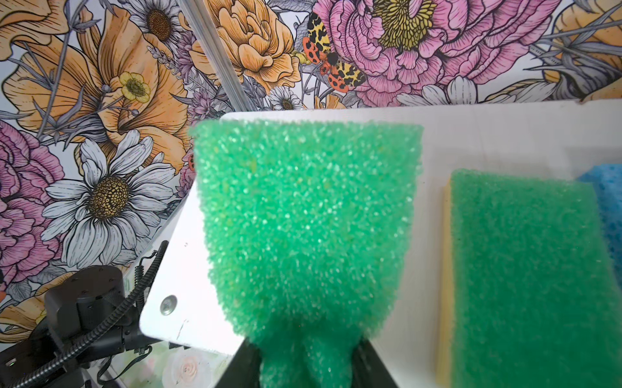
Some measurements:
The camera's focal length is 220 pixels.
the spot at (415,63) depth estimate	0.38 m
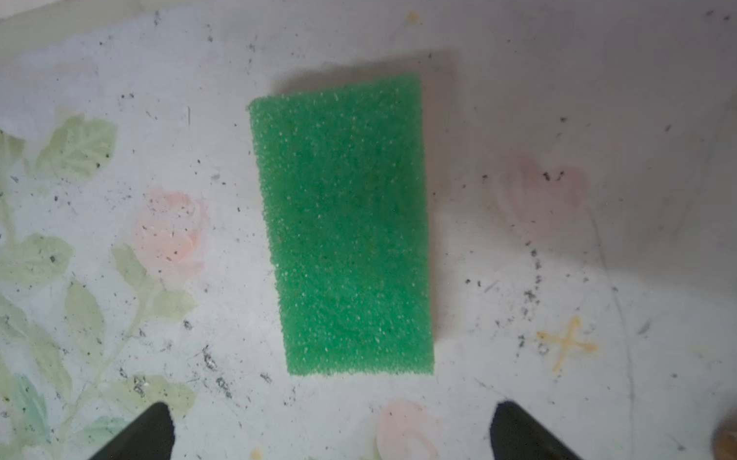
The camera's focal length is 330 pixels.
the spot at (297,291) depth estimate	0.14 m
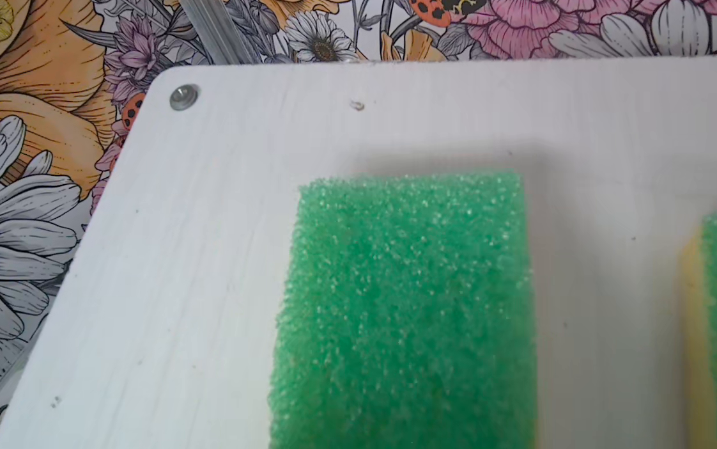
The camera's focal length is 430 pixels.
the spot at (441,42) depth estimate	0.51 m
